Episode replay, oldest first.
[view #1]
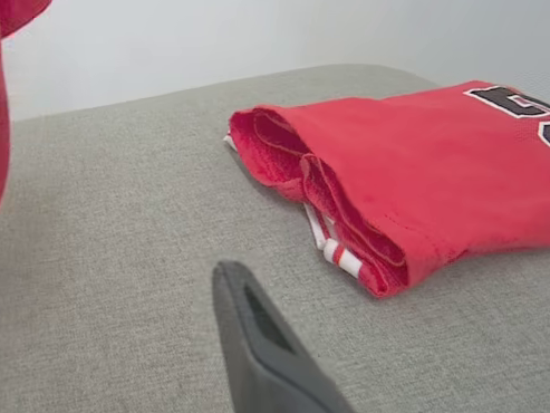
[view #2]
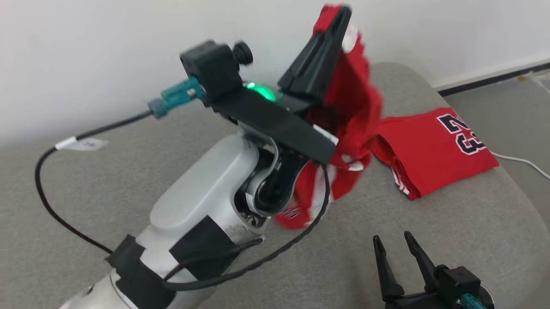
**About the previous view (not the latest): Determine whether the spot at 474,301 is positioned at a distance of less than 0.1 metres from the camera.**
Nope

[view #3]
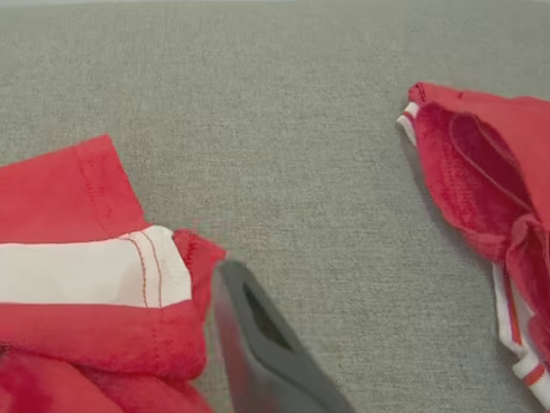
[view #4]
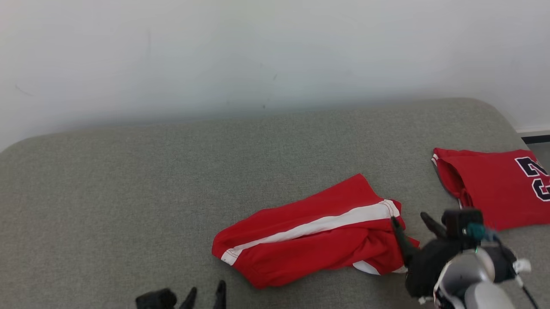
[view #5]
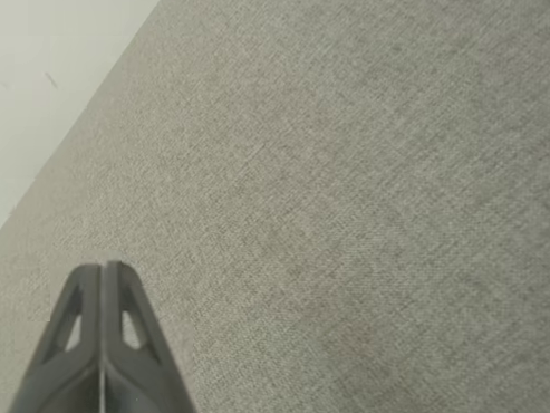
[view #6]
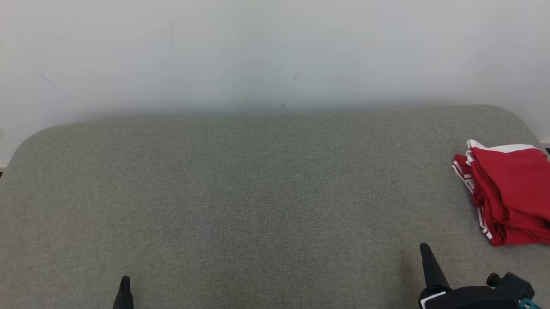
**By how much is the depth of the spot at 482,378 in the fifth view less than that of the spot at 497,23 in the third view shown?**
0.294 metres

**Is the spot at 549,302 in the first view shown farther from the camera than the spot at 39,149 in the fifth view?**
Nope

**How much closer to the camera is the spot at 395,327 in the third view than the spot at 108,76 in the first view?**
0.411 metres

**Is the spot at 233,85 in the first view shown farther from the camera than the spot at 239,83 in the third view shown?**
Yep

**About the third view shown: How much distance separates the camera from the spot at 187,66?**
About 0.342 metres

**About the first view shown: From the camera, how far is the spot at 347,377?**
About 0.224 metres

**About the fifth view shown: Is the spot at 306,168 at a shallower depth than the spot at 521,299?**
Nope

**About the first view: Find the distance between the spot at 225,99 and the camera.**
About 0.473 metres

